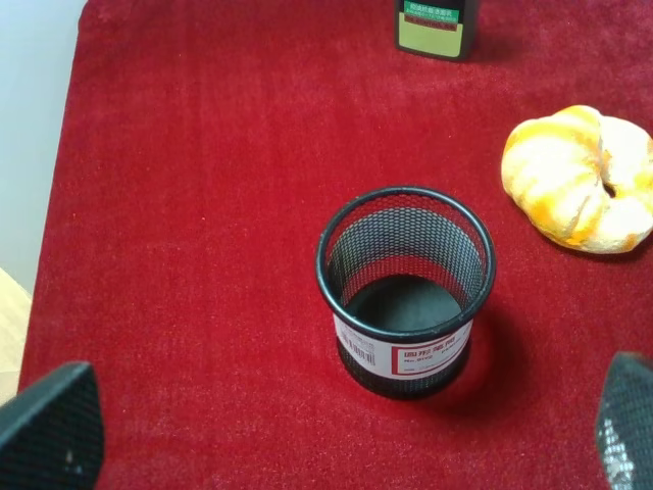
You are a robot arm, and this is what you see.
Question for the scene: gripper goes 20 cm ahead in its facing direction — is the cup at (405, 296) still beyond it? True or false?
true
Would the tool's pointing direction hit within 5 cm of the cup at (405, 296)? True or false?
false
